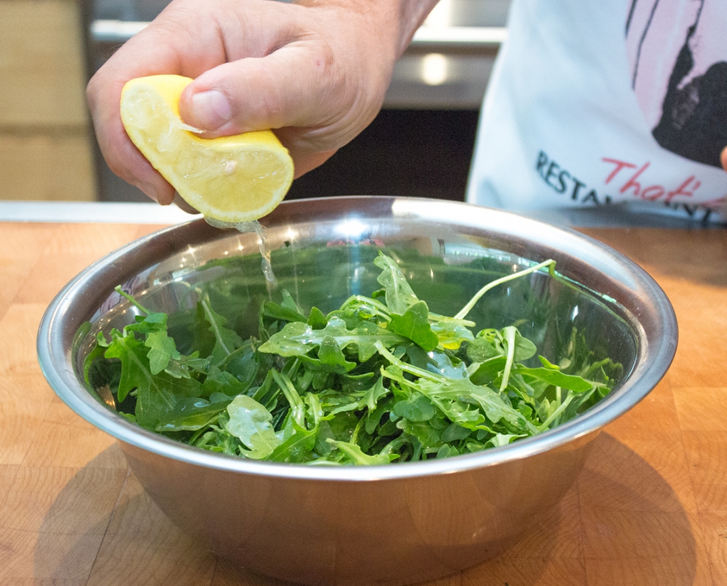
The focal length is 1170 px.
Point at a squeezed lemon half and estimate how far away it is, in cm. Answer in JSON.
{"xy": [205, 161], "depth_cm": 49.0}
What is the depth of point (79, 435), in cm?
55.0
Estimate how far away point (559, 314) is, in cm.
54.8
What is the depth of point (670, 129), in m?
0.71
